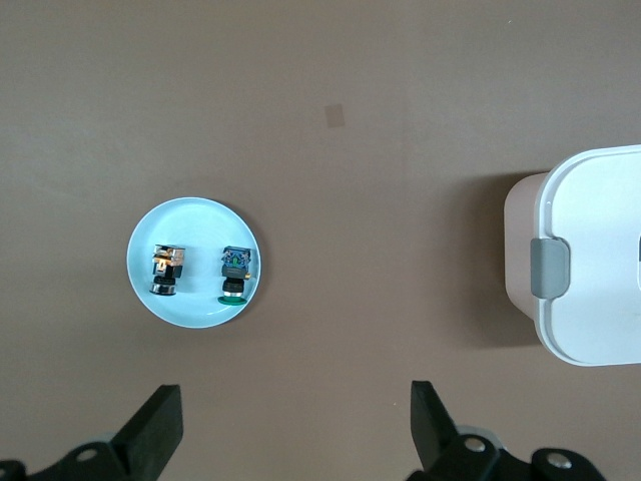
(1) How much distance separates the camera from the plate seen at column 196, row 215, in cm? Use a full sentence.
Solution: From where the picture was taken, the plate seen at column 196, row 215 is about 53.7 centimeters away.
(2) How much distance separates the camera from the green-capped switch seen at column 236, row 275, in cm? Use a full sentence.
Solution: From where the picture was taken, the green-capped switch seen at column 236, row 275 is about 52.5 centimeters away.
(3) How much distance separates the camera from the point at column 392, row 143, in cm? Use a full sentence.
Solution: From where the picture was taken, the point at column 392, row 143 is about 53.0 centimeters away.
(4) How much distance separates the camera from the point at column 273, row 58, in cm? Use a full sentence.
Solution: From where the picture was taken, the point at column 273, row 58 is about 50.9 centimeters away.
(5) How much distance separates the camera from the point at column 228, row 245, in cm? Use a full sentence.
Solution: From where the picture was taken, the point at column 228, row 245 is about 54.5 centimeters away.
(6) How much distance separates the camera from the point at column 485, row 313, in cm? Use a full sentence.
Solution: From where the picture was taken, the point at column 485, row 313 is about 57.0 centimeters away.
